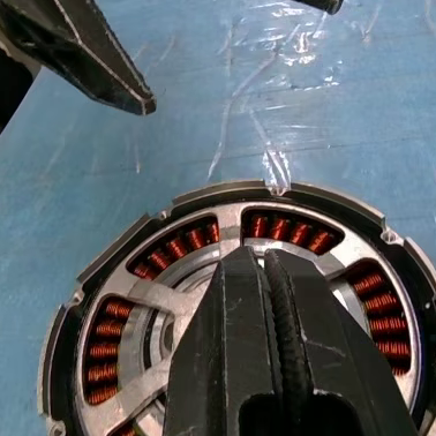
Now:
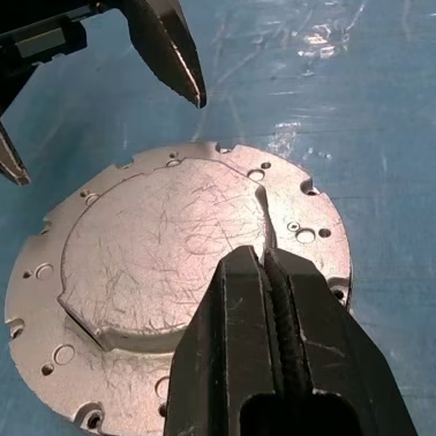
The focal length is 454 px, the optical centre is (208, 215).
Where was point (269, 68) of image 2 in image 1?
[288, 76]
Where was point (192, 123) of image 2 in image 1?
[211, 142]
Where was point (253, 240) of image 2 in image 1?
hidden
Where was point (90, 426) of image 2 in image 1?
out of view
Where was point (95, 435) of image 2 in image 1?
out of view
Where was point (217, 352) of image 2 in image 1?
on the gripper
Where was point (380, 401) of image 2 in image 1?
on the gripper
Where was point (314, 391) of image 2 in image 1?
on the gripper
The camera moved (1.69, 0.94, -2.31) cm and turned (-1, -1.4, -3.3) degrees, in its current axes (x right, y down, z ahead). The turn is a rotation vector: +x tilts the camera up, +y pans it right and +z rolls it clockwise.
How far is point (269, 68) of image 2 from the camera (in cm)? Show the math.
Match in image 1: (288, 76)
Lens distortion: small
With the camera's turn undone = (288, 76) rotated by (1, 1.4, 3.3) degrees = (308, 72)
Parallax in x = 308 - 269 = 39 px
Pixels from centre = 308 - 208 = 100 px
Depth = (focal length × move right - pixels from centre × move ahead) / parallax = (454 × 1.69 - 100 × (-2.31)) / 39 = (767.26 - (-231)) / 39 = 998.26 / 39 = 25.6 cm
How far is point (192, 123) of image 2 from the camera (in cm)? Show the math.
Match in image 1: (211, 142)
Lens distortion: small
With the camera's turn undone = (211, 142) rotated by (1, 1.4, 3.3) degrees = (227, 134)
Parallax in x = 227 - 192 = 35 px
Pixels from centre = 227 - 208 = 19 px
Depth = (focal length × move right - pixels from centre × move ahead) / parallax = (454 × 1.69 - 19 × (-2.31)) / 35 = (767.26 - (-43.89)) / 35 = 811.15 / 35 = 23.2 cm
